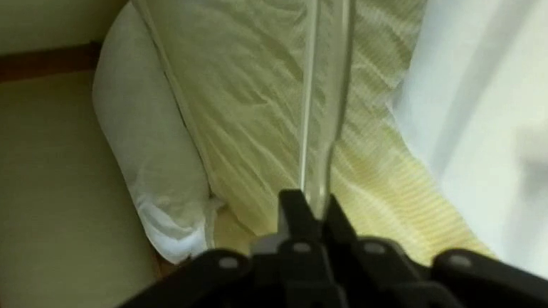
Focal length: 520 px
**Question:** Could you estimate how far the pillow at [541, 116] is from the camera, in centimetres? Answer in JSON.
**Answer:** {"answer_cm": 30}

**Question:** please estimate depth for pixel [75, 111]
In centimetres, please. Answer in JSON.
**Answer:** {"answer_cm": 162}

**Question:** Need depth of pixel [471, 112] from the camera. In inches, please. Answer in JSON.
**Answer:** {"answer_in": 13}

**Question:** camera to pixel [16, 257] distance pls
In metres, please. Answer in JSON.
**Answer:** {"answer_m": 1.51}

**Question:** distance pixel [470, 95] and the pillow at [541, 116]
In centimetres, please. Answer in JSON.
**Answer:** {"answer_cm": 5}

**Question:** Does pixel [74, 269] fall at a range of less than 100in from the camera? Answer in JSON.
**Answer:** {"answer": true}

